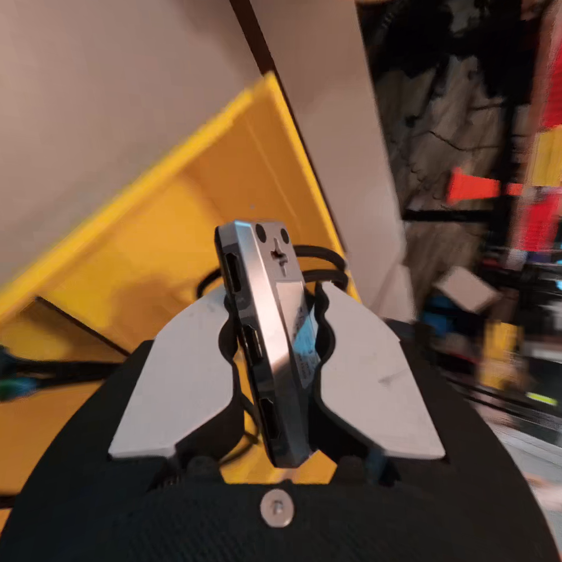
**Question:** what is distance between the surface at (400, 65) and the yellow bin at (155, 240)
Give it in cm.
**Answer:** Roughly 188.9 cm.

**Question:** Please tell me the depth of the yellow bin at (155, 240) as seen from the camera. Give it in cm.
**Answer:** Roughly 22.0 cm.

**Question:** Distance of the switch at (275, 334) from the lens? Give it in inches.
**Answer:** Roughly 4.0 in.

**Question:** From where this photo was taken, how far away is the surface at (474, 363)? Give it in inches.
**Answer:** Roughly 110.8 in.

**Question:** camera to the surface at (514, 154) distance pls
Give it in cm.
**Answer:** Roughly 145.4 cm.

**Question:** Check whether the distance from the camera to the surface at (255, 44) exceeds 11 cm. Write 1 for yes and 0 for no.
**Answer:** 1

